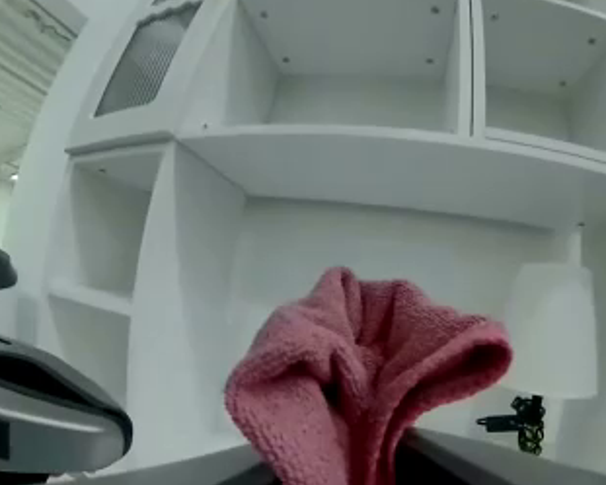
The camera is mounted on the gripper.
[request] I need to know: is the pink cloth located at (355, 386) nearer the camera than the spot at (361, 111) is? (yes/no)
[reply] Yes
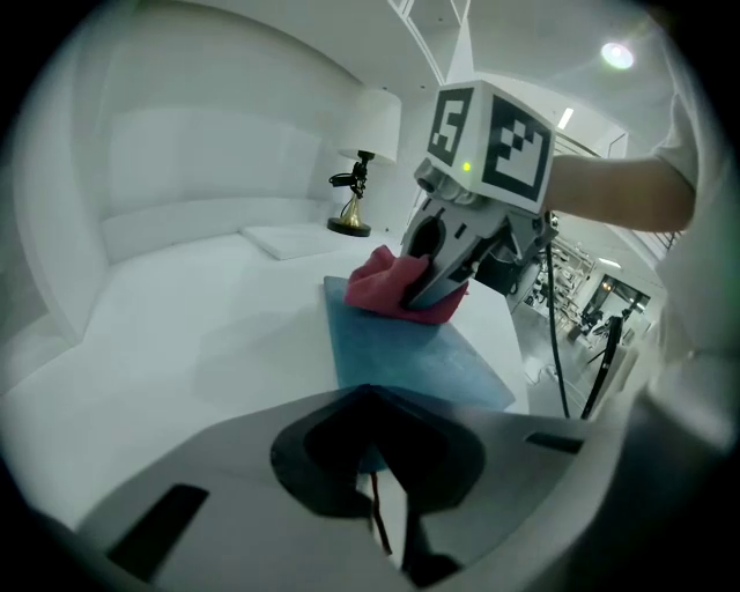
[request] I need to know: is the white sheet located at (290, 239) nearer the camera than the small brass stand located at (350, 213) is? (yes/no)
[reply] Yes
